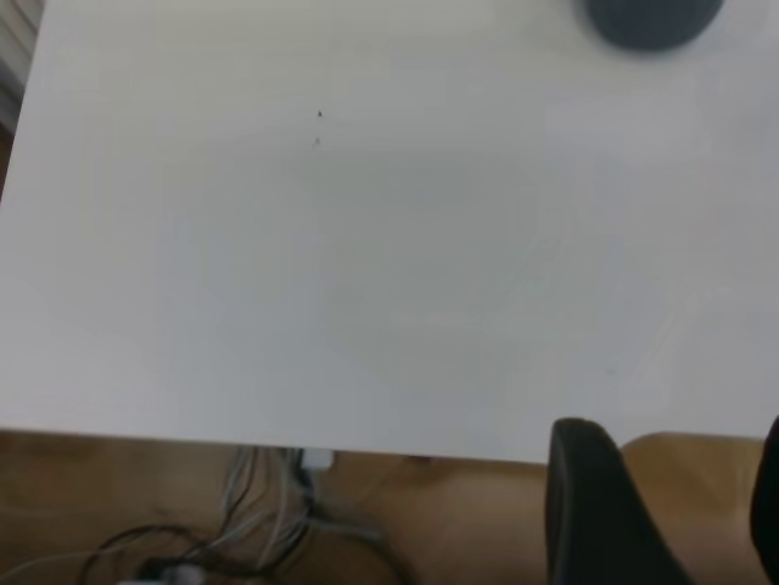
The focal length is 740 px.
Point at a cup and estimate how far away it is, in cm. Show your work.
Position in the image: (650, 21)
Endpoints: (593, 26), (707, 26)
Size in the image = 707 − 593 = 114 px
True size ≈ 7.9 cm
Depth = focal length × true size / size in the image = 740 × 7.9 / 114 = 51.3 cm
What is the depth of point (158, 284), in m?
0.516
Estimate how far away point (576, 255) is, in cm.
50.2
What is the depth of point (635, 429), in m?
0.473
